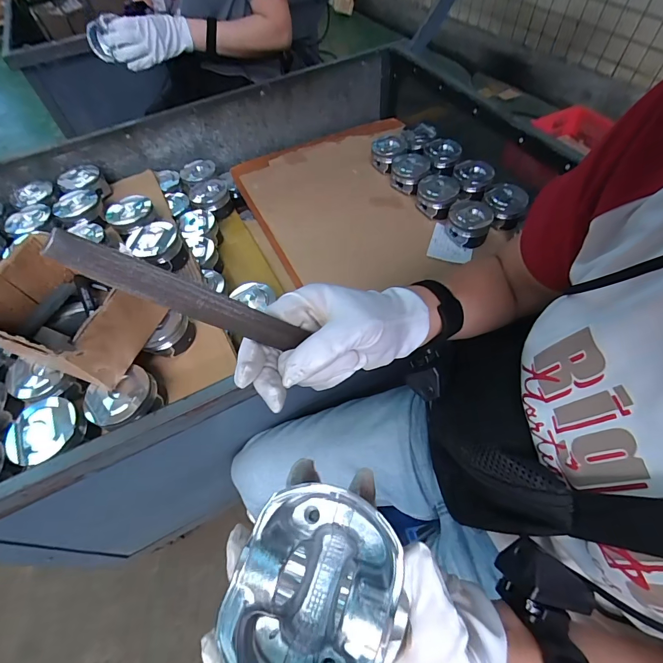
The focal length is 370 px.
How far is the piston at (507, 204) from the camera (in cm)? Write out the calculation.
Edge pixels: (506, 183), (506, 230)
Physical span ≈ 9.7 cm
Span in the image = 230 − 183 = 47 px
Depth = focal length × physical span ÷ span in the image = 370 × 9.7 ÷ 47 = 76.4 cm
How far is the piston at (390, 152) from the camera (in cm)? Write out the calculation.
Edge pixels: (389, 134), (389, 172)
Physical span ≈ 9.3 cm
Span in the image = 172 − 134 = 38 px
Depth = focal length × physical span ÷ span in the image = 370 × 9.3 ÷ 38 = 90.6 cm
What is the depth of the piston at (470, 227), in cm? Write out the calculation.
Edge pixels: (470, 199), (470, 248)
Physical span ≈ 9.8 cm
Span in the image = 248 − 199 = 49 px
Depth = focal length × physical span ÷ span in the image = 370 × 9.8 ÷ 49 = 74.0 cm
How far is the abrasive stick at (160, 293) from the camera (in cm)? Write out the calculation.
Edge pixels: (48, 243), (302, 342)
Physical span ≈ 15.2 cm
Span in the image = √((302 − 48)² + (342 − 243)²) = 273 px
Depth = focal length × physical span ÷ span in the image = 370 × 15.2 ÷ 273 = 20.6 cm
